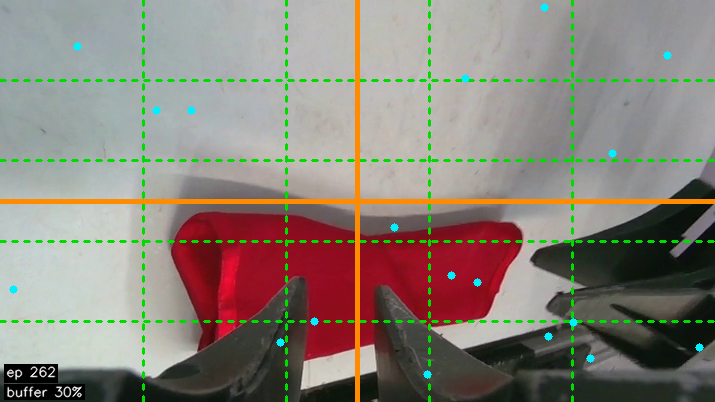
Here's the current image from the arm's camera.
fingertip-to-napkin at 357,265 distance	89mm
